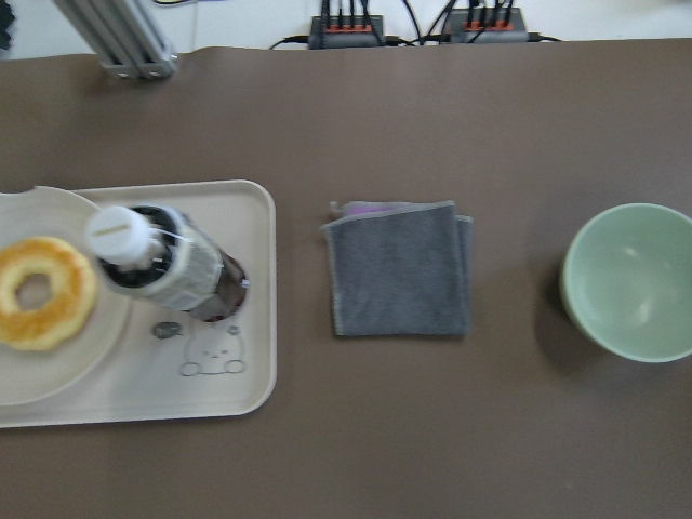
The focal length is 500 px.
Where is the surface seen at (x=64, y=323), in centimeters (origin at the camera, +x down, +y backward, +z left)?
(5.9, -44.6, 25.3)

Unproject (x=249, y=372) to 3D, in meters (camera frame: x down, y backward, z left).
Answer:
(0.106, -0.464, 0.091)

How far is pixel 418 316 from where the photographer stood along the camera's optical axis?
0.46 m

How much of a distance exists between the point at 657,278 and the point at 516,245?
130mm

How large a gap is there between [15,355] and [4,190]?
173 millimetres

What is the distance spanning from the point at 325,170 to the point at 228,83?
0.469 ft

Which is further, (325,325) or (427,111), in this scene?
(427,111)

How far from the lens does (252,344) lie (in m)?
0.47

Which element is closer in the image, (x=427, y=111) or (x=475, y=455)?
(x=475, y=455)

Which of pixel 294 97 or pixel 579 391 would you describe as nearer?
pixel 579 391

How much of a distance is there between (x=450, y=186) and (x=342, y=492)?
30.3cm

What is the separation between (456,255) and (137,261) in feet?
0.92

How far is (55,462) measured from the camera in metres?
0.46

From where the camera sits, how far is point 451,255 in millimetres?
471

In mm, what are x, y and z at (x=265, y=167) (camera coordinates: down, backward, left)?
(-92, -507, 83)

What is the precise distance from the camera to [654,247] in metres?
0.46

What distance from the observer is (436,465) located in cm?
44.3

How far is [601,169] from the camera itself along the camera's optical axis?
493mm

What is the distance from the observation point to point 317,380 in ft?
1.51

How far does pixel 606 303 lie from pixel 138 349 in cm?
43.4

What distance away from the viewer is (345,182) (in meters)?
0.50
